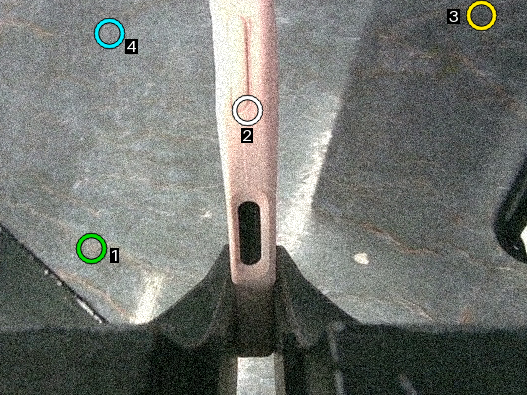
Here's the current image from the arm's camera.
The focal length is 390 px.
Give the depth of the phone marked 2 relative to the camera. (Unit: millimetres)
79
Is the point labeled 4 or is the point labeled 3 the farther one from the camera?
point labeled 4
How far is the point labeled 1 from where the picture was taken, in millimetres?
300
